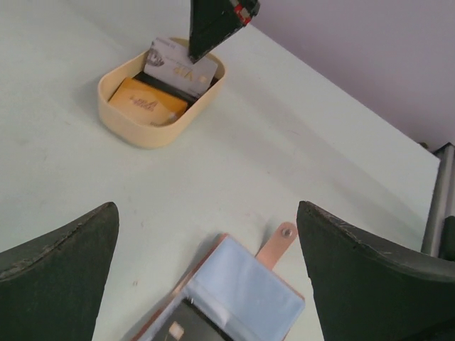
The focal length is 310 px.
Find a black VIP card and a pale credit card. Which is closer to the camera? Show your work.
Black VIP card: pixel (189, 326), depth ~ 25.0 cm
Pale credit card: pixel (170, 67), depth ~ 39.3 cm
Comparison: 25.0 < 39.3
Closer: black VIP card
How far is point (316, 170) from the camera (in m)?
0.432
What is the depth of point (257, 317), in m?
0.276
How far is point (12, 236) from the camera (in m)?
0.263
